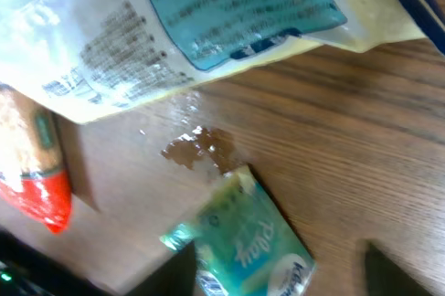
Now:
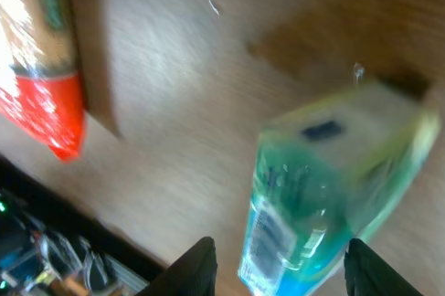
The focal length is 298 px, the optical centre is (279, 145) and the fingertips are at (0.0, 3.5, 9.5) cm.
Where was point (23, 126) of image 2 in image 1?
[26, 212]
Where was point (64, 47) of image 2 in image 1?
[54, 156]
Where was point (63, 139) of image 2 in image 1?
[55, 217]
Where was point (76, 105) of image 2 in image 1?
[64, 191]
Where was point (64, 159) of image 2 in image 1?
[56, 232]
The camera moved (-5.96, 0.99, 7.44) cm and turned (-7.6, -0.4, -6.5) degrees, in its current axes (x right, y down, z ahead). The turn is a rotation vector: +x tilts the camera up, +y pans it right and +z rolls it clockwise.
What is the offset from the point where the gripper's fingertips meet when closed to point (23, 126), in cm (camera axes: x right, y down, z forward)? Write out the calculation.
In image 1: (26, 212)
Lens distortion: small, but the parallax is too slight for a reliable depth
Depth ~ 18.2 cm
Right of the camera ~ -15.9 cm
Down from the camera ~ -1.1 cm
Offset = (right, down, depth) - fingertips = (-15.9, -1.1, 18.2) - (0.0, 3.5, 9.5) = (-15.9, -4.6, 8.7) cm
Would closing now pinch that exact spot? no
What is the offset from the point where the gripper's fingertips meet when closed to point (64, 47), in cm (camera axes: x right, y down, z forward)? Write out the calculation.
In image 1: (54, 156)
Lens distortion: small
Without the rotation = (54, 156) rotated by (7.6, 0.4, 6.5) degrees = (58, 91)
Parallax in y = 91 - 47 = 44 px
Pixels from centre = 91 - 145 = -54 px
Depth = (focal length * move down - pixels from centre * move ahead) / parallax = (298 * 0.99 - (-54) * 7.44) / 44 = (295.02 - (-401.76)) / 44 = 696.78 / 44 = 15.8 cm
Right of the camera ~ -11.6 cm
Down from the camera ~ -5.3 cm
Offset = (right, down, depth) - fingertips = (-11.6, -5.3, 15.8) - (0.0, 3.5, 9.5) = (-11.6, -8.8, 6.3) cm
Would closing now pinch that exact spot? no
